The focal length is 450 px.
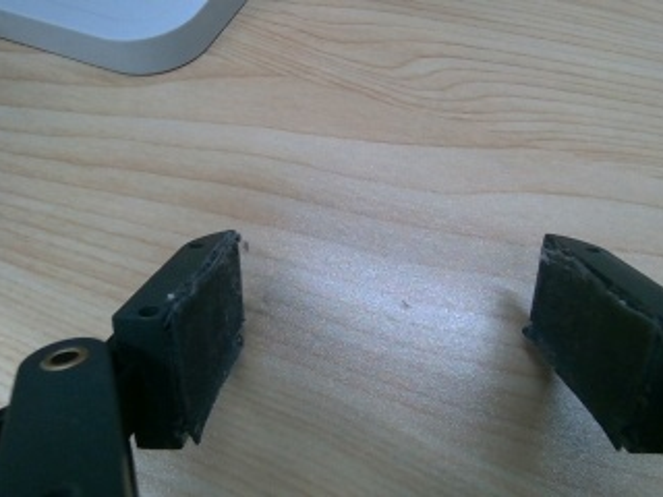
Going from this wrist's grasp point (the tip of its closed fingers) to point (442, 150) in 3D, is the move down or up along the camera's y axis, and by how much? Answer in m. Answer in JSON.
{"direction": "up", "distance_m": 0.037}

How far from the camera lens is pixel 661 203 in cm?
11.8

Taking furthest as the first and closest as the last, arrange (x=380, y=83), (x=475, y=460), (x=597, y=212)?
(x=380, y=83) → (x=597, y=212) → (x=475, y=460)

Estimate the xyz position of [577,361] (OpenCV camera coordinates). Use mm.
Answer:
(43, 20, 77)

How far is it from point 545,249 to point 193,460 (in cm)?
8.2

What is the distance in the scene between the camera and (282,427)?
9.4 cm

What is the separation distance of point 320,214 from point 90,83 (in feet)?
0.289

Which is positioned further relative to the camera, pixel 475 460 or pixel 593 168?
pixel 593 168

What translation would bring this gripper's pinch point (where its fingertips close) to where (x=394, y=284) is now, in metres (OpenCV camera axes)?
(0.002, 0.000, -0.003)

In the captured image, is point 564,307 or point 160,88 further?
point 160,88

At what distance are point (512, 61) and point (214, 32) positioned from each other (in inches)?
3.90

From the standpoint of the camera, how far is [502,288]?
0.353ft

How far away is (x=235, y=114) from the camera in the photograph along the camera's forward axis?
136mm

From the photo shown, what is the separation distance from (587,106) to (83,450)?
0.152 metres

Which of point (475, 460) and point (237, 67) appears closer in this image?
point (475, 460)

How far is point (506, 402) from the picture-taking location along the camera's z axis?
9.5 cm

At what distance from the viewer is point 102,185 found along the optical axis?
0.125 meters

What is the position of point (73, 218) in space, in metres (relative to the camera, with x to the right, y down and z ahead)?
(-0.067, -0.008, 0.120)

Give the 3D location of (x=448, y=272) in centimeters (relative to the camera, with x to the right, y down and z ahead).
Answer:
(2.9, 0.6, 11.0)

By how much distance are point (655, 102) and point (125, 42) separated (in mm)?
164

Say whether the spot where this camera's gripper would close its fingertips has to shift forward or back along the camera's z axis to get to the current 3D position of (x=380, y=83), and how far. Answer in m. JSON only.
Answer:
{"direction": "forward", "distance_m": 0.030}

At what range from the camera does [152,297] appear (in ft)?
0.222

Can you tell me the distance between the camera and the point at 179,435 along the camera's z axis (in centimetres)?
6.8

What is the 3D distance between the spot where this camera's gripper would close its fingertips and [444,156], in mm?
42

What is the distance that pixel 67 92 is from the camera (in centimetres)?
14.2

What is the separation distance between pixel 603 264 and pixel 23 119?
158 millimetres

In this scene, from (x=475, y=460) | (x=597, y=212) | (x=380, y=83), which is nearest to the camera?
(x=475, y=460)
